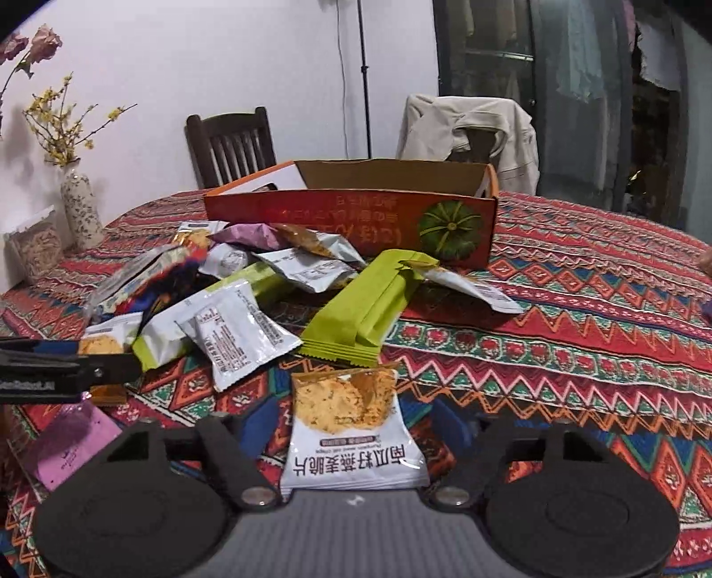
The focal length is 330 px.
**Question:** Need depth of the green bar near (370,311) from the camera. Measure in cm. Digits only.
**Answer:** 20.5

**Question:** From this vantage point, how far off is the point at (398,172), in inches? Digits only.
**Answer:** 18.2

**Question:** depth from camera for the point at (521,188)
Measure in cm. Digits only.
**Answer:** 101.8

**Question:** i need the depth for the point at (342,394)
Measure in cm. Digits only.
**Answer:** 16.2

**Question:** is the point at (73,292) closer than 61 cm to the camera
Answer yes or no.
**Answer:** Yes

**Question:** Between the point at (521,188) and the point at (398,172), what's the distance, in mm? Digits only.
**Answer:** 810

